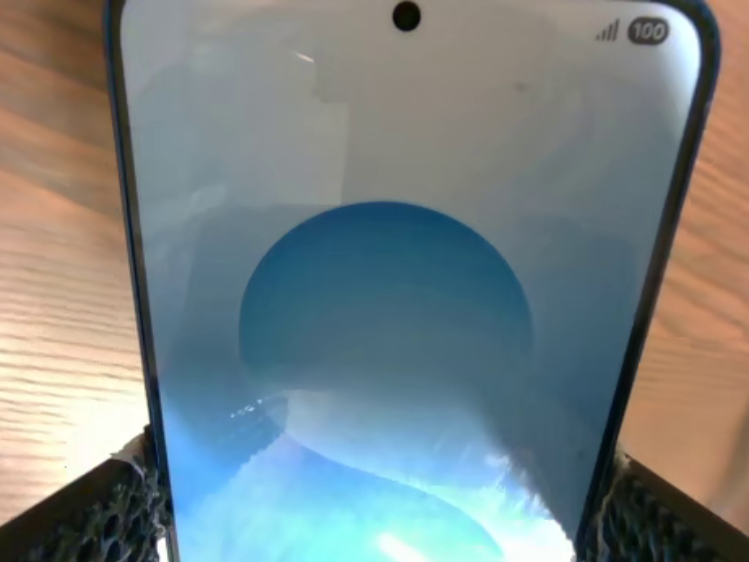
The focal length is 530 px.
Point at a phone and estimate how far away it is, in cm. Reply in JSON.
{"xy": [405, 161], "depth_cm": 7.1}
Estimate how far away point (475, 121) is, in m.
0.069
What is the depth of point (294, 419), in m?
0.085
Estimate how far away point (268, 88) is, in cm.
6.8
